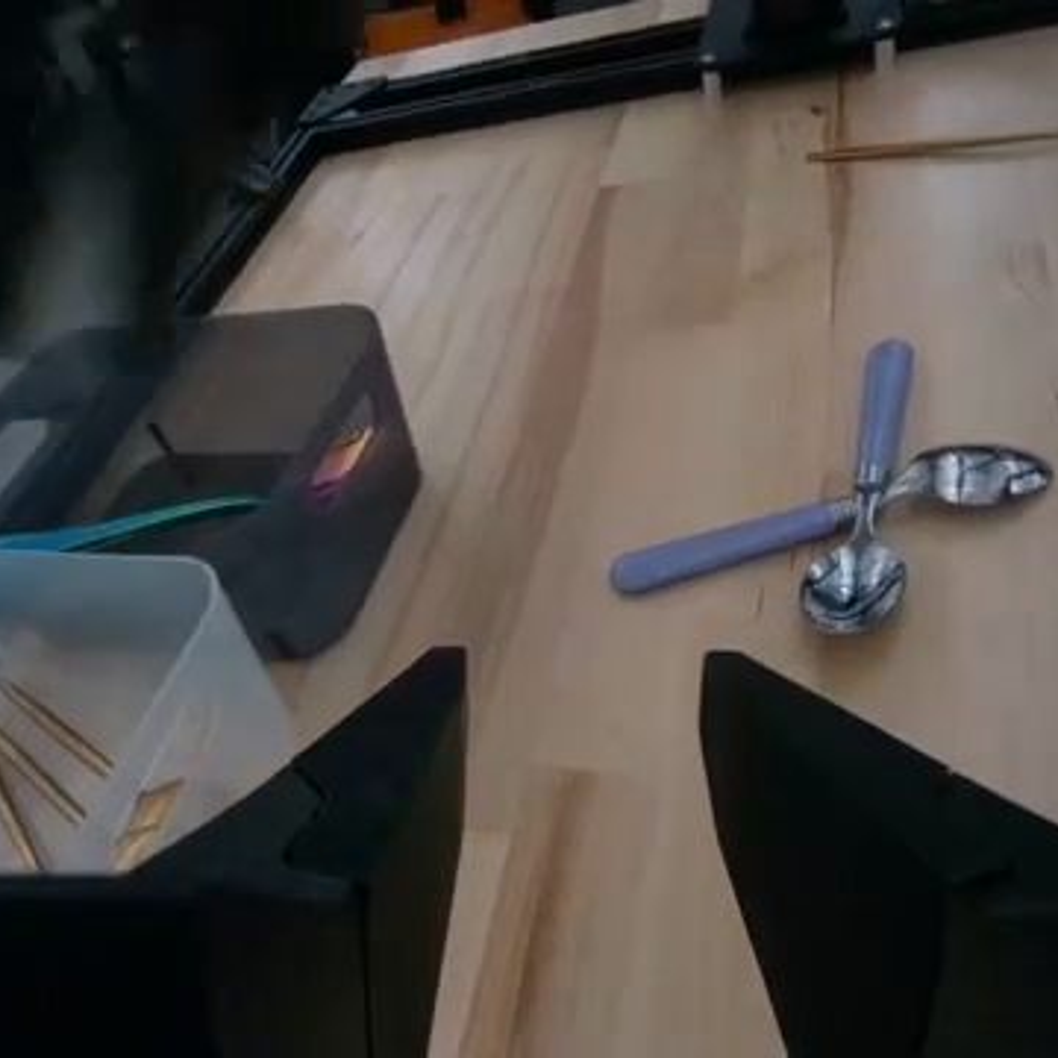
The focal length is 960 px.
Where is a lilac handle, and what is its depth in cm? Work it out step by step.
Pixel: (718, 548)
Endpoints: (613, 579), (853, 508)
Size in pixels = √((853 - 613)² + (579 - 508)²) = 250 px
Physical size ≈ 9.3 cm
Depth = focal length · physical size / size in pixels = 960 · 9.3 / 250 = 35.7 cm
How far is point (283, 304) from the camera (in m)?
0.599
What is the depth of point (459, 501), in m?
0.428
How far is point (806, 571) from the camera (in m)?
0.349
